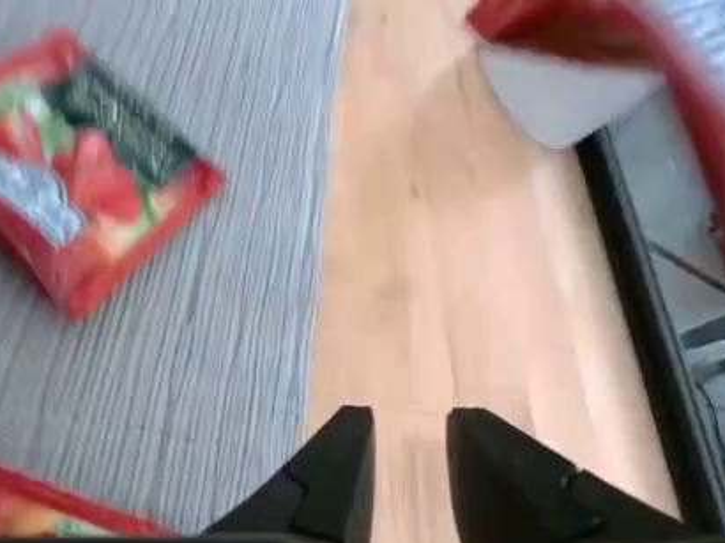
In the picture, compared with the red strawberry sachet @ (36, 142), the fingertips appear lower.
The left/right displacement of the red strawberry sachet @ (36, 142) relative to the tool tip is 98mm to the left.
